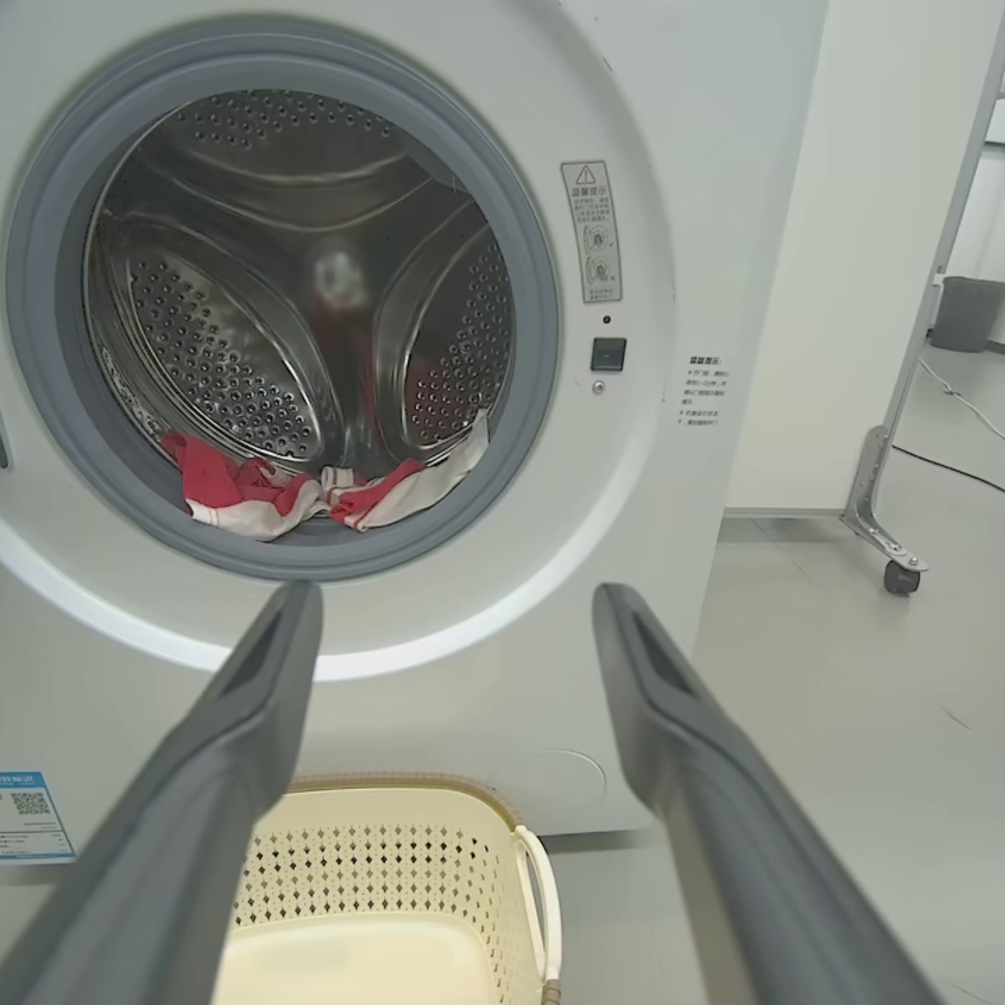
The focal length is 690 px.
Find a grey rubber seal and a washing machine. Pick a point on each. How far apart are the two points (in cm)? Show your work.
Grey rubber seal: pixel (242, 53), depth ≈ 35.9 cm
Washing machine: pixel (18, 242), depth ≈ 39.1 cm
Difference across the image ≈ 16.6 cm
Depth difference = 39.1 − 35.9 = 3.2 cm
Total distance = √(difference across the image² + depth difference²) = √(16.6² + 3.2²) = 16.9 cm
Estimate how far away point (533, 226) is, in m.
0.402
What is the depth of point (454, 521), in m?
0.492
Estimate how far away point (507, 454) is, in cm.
46.9
